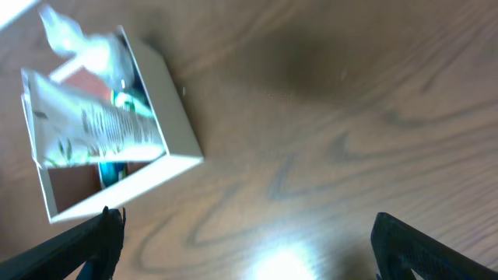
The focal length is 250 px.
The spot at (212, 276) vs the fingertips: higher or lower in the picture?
lower

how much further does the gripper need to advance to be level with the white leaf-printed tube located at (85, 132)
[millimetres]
about 126 mm

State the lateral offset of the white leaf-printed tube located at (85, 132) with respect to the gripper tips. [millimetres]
left 139 mm

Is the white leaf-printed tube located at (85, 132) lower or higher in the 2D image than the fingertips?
higher

